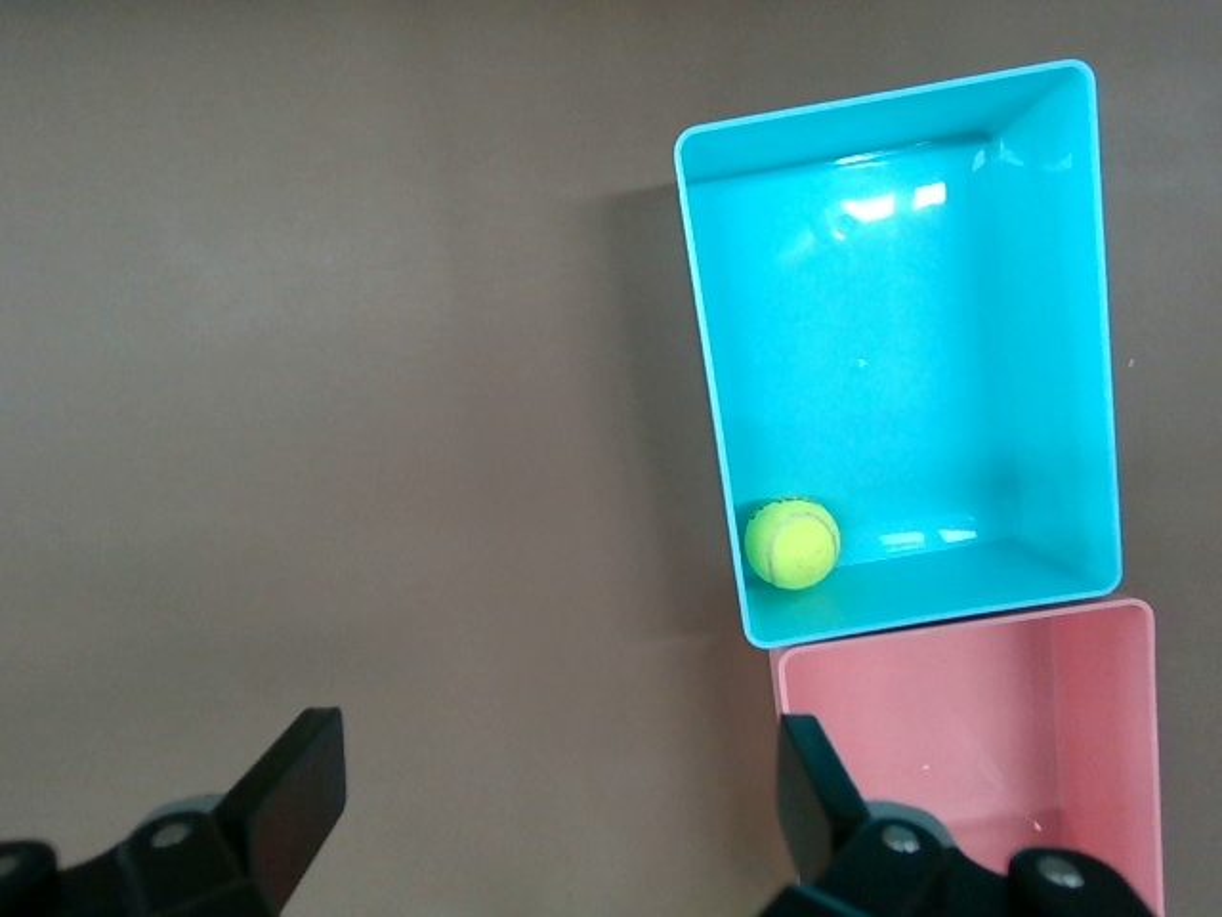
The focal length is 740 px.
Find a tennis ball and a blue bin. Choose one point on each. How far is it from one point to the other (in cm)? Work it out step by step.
Tennis ball: pixel (793, 545), depth ≈ 50.0 cm
Blue bin: pixel (1041, 344), depth ≈ 49.7 cm
Difference across the image ≈ 21.6 cm
Depth difference = 50.0 − 49.7 = 0.3 cm
Total distance = √(difference across the image² + depth difference²) = √(21.6² + 0.3²) = 21.6 cm
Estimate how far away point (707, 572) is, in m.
0.560
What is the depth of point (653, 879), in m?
0.600
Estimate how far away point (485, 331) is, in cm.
53.4
